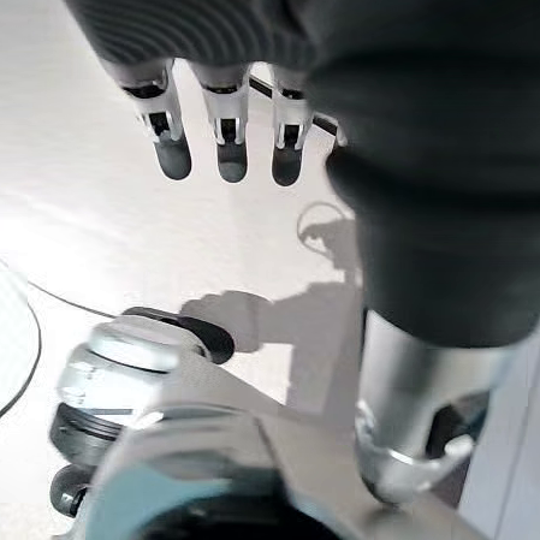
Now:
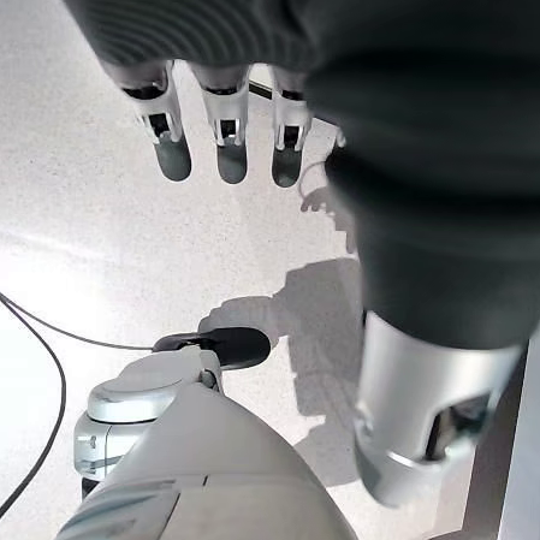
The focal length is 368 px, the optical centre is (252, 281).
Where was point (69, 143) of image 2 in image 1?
[72, 107]
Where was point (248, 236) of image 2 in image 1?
[235, 226]
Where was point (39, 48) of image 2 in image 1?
[59, 13]
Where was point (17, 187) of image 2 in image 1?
[14, 140]
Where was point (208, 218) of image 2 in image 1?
[199, 202]
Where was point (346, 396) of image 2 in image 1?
[310, 399]
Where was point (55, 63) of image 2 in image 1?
[73, 29]
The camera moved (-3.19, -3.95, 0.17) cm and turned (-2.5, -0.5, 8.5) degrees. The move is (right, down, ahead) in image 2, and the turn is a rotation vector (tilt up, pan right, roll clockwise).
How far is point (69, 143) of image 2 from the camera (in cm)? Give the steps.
Same point in image 1: (72, 107)
Lens distortion: small
Without the rotation = (72, 107) rotated by (2.5, 0.5, -8.5) degrees = (47, 117)
Disparity in y = 117 - 143 = -26 px
Pixels from centre = 117 - 281 = -164 px
Depth = (focal length * move down - pixels from centre * move ahead) / disparity = (368 * (-3.95) - (-164) * 0.17) / (-26) = (-1453.6 - (-27.88)) / (-26) = -1425.72 / (-26) = 54.8 cm
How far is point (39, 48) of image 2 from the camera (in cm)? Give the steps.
Same point in image 1: (59, 13)
Lens distortion: too large to triangulate
Depth by eye: about 55.8 cm
